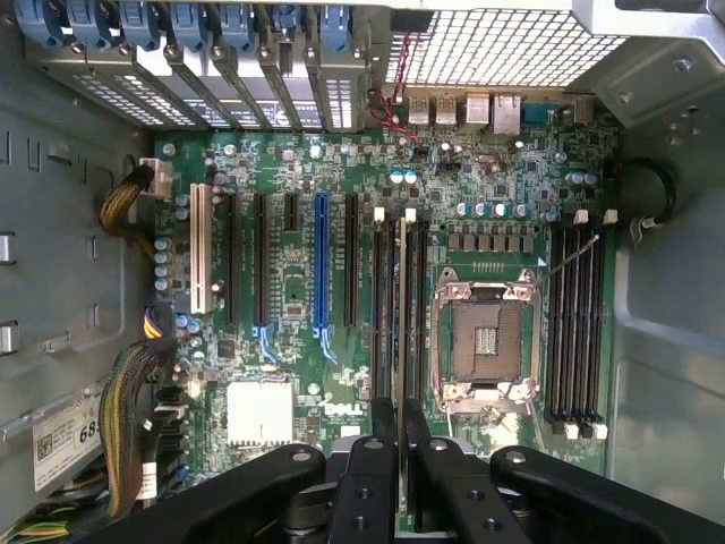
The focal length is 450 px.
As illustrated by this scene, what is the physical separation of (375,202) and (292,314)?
96 millimetres

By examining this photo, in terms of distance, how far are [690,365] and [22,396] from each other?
0.336 m

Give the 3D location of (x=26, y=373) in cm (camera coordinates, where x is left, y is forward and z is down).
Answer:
(15.1, 19.8, 4.3)

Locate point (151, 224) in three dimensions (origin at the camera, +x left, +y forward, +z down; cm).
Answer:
(14.3, 30.2, -3.6)

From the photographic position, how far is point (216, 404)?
0.313 meters

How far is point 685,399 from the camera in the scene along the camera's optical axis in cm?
24.6

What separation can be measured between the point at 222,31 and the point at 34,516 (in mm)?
275

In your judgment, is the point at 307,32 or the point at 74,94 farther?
the point at 74,94

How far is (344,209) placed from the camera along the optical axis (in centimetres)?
30.6

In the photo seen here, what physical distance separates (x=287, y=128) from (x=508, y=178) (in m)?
0.155

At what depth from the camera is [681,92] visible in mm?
207

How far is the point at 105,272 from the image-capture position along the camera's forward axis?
261mm

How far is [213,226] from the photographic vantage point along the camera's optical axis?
0.306 meters

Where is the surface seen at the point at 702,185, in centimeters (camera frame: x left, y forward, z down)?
(-18.3, 23.6, -4.9)

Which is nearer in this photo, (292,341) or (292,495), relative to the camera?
(292,495)

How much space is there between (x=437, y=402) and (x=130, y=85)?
266mm

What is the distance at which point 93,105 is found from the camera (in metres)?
0.244

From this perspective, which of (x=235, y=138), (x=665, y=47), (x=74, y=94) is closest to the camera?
(x=665, y=47)

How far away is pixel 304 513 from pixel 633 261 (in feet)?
0.945

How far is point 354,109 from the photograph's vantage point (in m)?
0.254

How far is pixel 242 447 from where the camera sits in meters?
0.314

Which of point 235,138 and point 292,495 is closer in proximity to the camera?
point 292,495

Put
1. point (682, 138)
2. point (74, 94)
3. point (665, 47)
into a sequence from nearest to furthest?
point (665, 47) → point (74, 94) → point (682, 138)
